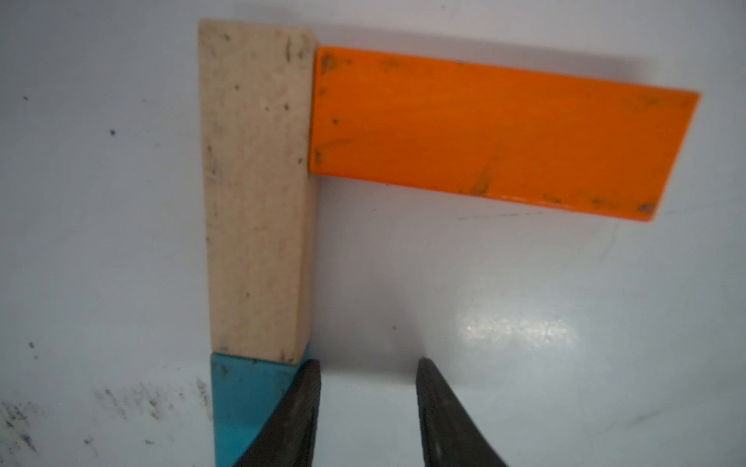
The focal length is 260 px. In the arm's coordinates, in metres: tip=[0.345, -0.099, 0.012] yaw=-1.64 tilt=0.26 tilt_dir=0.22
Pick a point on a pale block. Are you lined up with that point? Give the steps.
Pale block: at (256, 190)
Going straight down, the gripper lands at: (370, 370)
Offset right in the picture ≈ -0.029 m
Offset up in the picture ≈ 0.063 m
Picture right, in the arm's axes = (cos(yaw), sin(yaw)) = (cos(-1.64), sin(-1.64)) = (-0.069, -0.998)
Picture up, in the arm's axes = (-sin(yaw), cos(yaw)) = (0.998, -0.069)
Move = offset right * picture right + offset up * picture up = -0.029 * (-0.069, -0.998) + 0.063 * (0.998, -0.069) = (0.065, 0.025) m
New position = tip + move = (0.345, -0.099) + (0.065, 0.025) = (0.410, -0.074) m
Distance to move = sqrt(0.065^2 + 0.025^2) = 0.070 m
Lined up (within 0.02 m)? 0.070 >= 0.02, so no
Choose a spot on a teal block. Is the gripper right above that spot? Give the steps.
Teal block: at (241, 400)
Going straight down, the gripper lands at: (370, 370)
Offset right in the picture ≈ -0.042 m
Offset up in the picture ≈ -0.002 m
Picture right, in the arm's axes = (cos(yaw), sin(yaw)) = (cos(-1.64), sin(-1.64)) = (-0.069, -0.998)
Picture up, in the arm's axes = (-sin(yaw), cos(yaw)) = (0.998, -0.069)
Move = offset right * picture right + offset up * picture up = -0.042 * (-0.069, -0.998) + (-0.002) * (0.998, -0.069) = (0.001, 0.042) m
New position = tip + move = (0.345, -0.099) + (0.001, 0.042) = (0.346, -0.057) m
Distance to move = sqrt(0.001^2 + 0.042^2) = 0.042 m
Lined up (within 0.02 m)? 0.042 >= 0.02, so no
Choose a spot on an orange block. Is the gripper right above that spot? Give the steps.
Orange block: at (500, 134)
Going straight down, the gripper lands at: (370, 370)
Offset right in the picture ≈ 0.033 m
Offset up in the picture ≈ 0.076 m
Picture right, in the arm's axes = (cos(yaw), sin(yaw)) = (cos(-1.64), sin(-1.64)) = (-0.069, -0.998)
Picture up, in the arm's axes = (-sin(yaw), cos(yaw)) = (0.998, -0.069)
Move = offset right * picture right + offset up * picture up = 0.033 * (-0.069, -0.998) + 0.076 * (0.998, -0.069) = (0.074, -0.038) m
New position = tip + move = (0.345, -0.099) + (0.074, -0.038) = (0.419, -0.137) m
Distance to move = sqrt(0.074^2 + (-0.038)^2) = 0.083 m
Lined up (within 0.02 m)? 0.083 >= 0.02, so no
